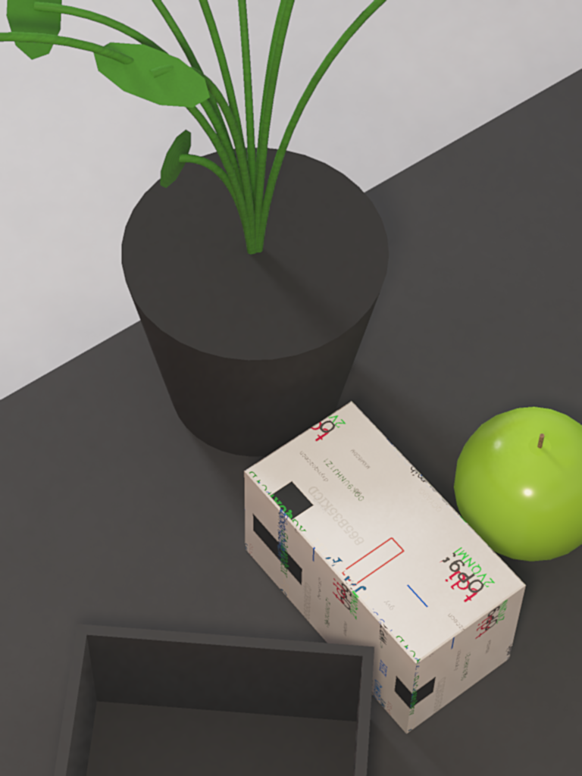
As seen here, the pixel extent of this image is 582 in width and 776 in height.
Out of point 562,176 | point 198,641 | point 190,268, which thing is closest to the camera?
point 198,641

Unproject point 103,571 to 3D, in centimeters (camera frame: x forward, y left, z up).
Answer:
(107.0, 9.7, -9.5)

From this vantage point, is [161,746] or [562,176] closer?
[161,746]

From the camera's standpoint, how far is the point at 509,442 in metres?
1.03

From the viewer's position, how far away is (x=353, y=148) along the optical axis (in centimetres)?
215.1

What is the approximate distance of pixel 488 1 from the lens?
7.450 ft

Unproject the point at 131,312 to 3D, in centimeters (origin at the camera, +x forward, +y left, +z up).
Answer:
(203.1, 15.7, 7.4)

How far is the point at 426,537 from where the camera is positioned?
3.255 ft

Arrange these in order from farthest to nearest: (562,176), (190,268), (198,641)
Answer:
(562,176) > (190,268) > (198,641)

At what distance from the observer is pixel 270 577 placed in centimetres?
106.7

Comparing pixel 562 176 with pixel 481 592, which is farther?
pixel 562 176

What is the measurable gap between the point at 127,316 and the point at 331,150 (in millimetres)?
295

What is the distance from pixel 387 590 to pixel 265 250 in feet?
0.60

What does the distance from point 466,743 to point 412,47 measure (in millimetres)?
1329

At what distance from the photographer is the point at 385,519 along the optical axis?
99.7 cm

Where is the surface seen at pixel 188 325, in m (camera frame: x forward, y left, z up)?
(1.009, 0.050, 0.031)

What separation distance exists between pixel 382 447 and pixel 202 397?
0.326ft

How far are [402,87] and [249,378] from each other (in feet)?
4.04

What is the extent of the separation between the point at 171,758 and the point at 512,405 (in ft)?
0.91

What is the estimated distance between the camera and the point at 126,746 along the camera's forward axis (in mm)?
1012

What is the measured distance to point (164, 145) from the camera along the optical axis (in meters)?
2.15

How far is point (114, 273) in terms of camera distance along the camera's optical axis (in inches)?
80.97
